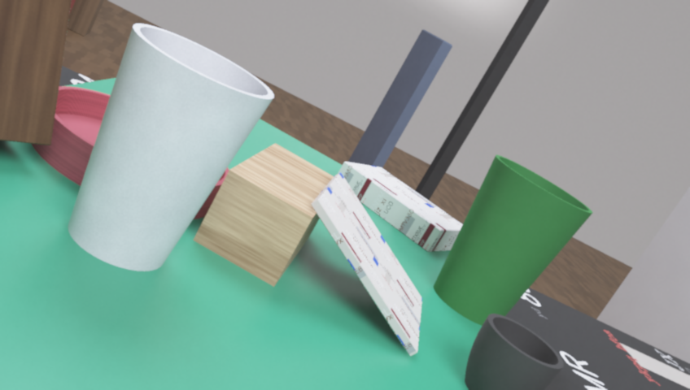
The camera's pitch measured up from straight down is 76°.
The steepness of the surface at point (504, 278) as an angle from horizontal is 84°.
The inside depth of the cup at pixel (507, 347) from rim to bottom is 31mm.
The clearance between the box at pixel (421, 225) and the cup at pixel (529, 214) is 55mm.
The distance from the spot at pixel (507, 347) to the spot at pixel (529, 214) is 124mm.
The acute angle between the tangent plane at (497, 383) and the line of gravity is 14°.
